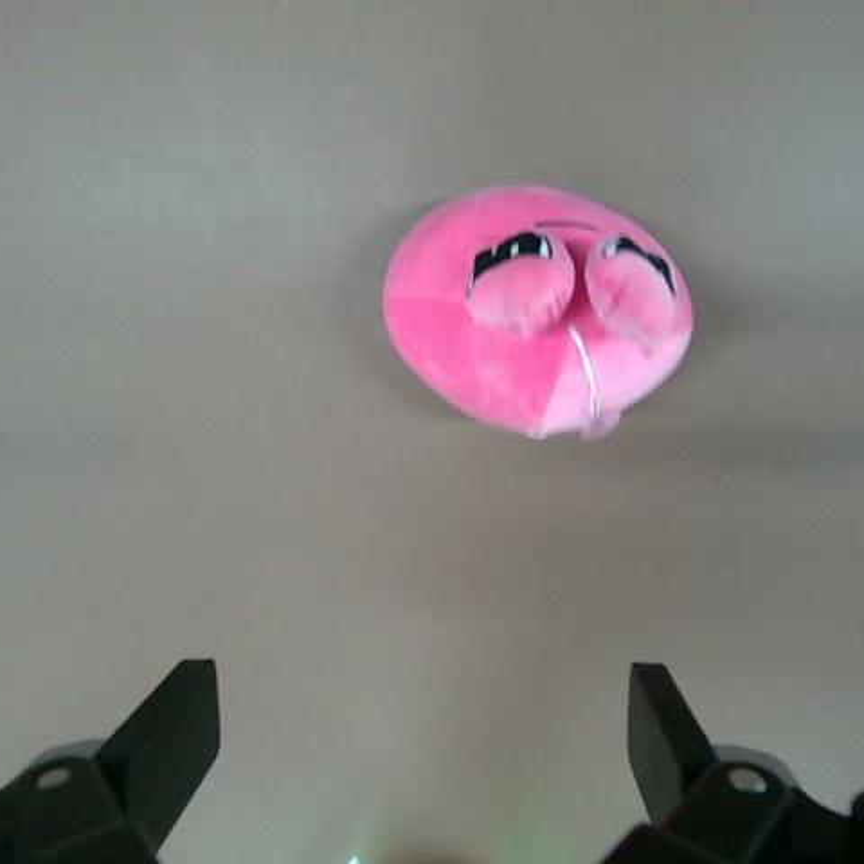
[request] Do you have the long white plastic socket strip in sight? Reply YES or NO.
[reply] NO
